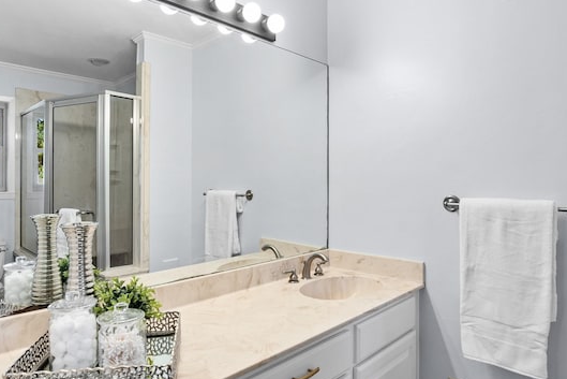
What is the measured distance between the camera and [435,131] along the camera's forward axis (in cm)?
177

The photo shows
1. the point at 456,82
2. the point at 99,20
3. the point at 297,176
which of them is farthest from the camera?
the point at 297,176

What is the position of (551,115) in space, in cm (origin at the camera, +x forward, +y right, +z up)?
(150, 98, 27)

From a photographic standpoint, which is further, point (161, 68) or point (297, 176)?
point (297, 176)

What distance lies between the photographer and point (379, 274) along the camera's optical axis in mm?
1942

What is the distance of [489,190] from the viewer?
5.34 feet

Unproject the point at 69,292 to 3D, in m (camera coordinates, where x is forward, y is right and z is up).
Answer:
(0.96, -0.54, -0.26)

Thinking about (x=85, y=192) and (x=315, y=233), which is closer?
(x=85, y=192)

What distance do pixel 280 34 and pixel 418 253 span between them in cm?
123

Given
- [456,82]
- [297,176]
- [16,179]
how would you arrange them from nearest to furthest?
[16,179] → [456,82] → [297,176]

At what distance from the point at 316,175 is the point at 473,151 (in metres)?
0.76

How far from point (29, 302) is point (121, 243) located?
0.33m

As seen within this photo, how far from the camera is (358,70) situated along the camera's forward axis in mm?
2025

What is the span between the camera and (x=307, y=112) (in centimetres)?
208

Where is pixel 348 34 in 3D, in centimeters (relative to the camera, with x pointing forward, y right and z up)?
(207, 34, 80)

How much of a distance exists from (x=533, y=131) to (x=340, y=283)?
1.02 m

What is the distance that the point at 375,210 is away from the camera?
6.46 feet

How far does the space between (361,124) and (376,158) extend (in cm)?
20

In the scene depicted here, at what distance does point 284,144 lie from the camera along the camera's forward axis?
2003 mm

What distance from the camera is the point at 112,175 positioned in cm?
132

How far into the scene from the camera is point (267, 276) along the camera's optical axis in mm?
1834

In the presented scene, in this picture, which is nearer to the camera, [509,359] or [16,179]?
[16,179]

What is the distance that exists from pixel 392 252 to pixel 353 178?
42cm
